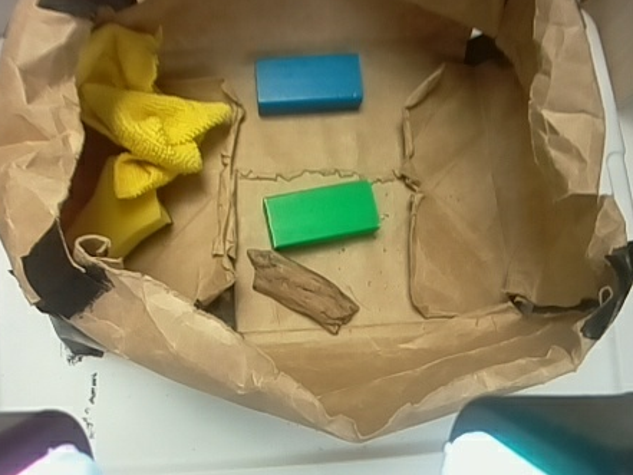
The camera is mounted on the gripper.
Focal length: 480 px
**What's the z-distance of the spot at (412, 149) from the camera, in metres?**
Somewhere near 0.286 m.

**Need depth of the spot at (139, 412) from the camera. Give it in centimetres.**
Roughly 24.5 cm from the viewpoint.

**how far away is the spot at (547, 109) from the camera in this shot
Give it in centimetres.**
Close to 19.6 cm.

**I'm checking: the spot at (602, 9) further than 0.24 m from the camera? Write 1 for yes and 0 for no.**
1

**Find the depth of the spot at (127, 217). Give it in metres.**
It's roughly 0.239 m from the lens.

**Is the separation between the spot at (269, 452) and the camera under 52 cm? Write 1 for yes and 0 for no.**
1

